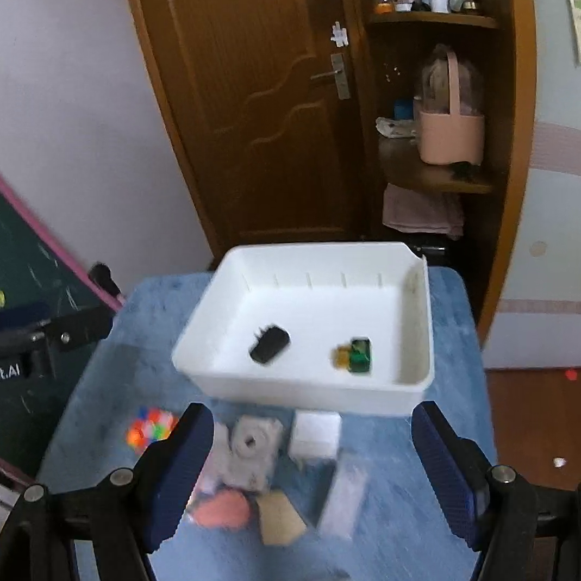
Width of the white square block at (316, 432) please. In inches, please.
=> 2.1 inches
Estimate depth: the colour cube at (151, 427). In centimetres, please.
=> 35.6 centimetres
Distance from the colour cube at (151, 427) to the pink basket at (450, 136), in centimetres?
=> 84.4 centimetres
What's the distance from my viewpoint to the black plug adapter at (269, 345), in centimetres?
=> 45.3 centimetres
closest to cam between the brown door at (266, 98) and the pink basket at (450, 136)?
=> The pink basket
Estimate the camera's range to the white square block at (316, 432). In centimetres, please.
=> 35.1 centimetres
